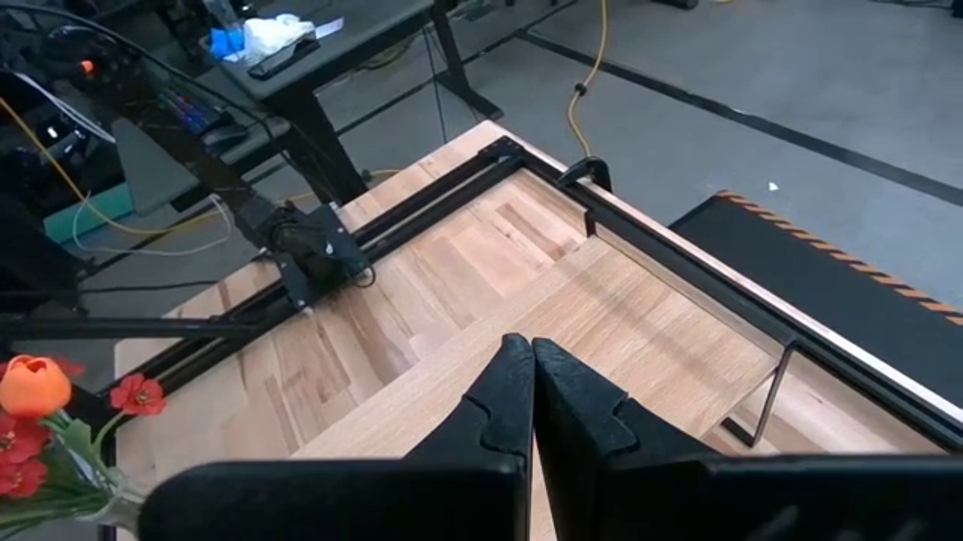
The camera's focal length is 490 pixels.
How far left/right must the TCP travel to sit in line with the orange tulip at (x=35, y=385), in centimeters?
30.6 to the left

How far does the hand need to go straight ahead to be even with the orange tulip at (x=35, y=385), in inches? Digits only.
6.6

